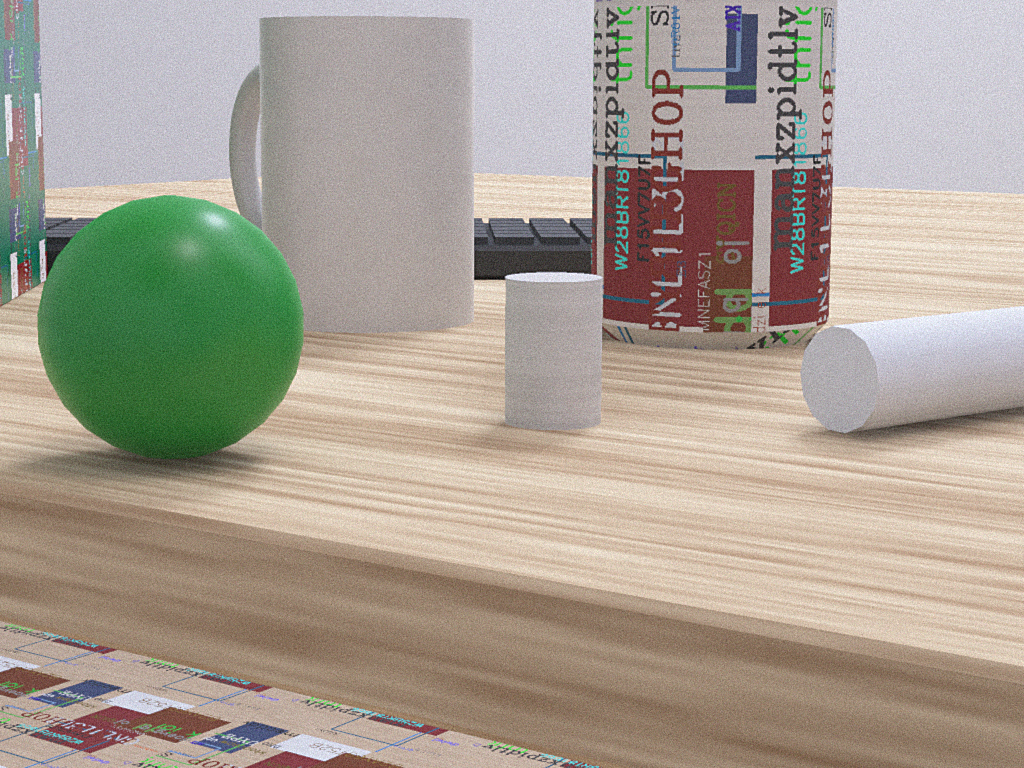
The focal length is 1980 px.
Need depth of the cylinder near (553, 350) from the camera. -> 464 millimetres
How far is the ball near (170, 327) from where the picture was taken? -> 400 millimetres
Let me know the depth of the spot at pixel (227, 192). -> 1413 millimetres
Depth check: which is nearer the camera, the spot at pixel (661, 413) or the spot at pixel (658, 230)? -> the spot at pixel (661, 413)
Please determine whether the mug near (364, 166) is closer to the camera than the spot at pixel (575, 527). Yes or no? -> no
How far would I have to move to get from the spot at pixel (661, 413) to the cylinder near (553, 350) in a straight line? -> 41 millimetres
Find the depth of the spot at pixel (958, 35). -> 3526 millimetres
